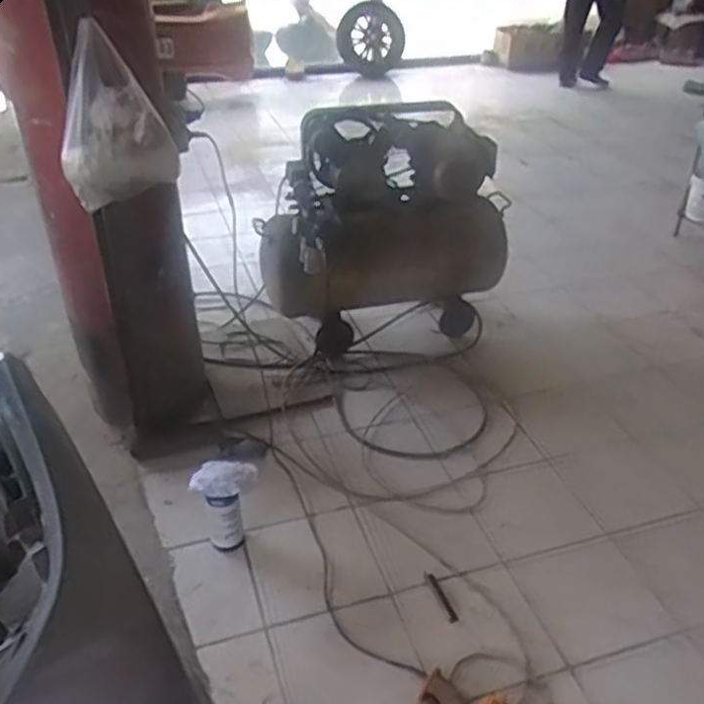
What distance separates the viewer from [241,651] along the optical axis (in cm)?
166.1

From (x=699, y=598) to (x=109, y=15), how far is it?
2007 millimetres

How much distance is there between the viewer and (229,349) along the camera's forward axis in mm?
2778

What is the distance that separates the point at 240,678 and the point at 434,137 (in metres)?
1.871

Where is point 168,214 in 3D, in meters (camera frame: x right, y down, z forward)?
(-0.545, -0.407, 2.171)

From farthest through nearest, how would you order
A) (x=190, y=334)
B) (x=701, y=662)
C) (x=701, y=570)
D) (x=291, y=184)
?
(x=291, y=184)
(x=190, y=334)
(x=701, y=570)
(x=701, y=662)

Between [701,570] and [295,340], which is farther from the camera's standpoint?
[295,340]

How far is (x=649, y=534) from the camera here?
1.975m

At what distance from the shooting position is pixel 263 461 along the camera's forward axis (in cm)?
223.7

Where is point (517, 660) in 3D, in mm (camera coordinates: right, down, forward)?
(373, 693, 1633)

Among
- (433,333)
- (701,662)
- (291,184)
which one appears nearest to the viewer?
(701,662)

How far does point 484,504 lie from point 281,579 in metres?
0.619

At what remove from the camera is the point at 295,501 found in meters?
2.097

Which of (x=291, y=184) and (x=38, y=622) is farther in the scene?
(x=291, y=184)

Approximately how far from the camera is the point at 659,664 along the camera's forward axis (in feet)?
5.451

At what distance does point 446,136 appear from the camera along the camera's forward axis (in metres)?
2.576

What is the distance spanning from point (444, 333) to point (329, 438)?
835 mm

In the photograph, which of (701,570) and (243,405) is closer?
(701,570)

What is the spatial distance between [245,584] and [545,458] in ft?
3.251

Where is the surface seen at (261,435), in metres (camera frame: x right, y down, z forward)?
(-0.289, 0.268, 2.325)

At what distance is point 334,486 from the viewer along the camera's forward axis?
2155mm

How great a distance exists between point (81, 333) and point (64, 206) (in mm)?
422

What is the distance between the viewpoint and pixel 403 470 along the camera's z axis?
221.0cm
